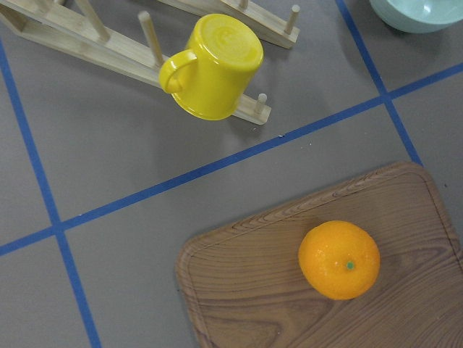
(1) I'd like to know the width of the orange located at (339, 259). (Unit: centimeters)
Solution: About 7.3 centimeters.
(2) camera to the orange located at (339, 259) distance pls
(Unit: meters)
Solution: About 0.305 meters.
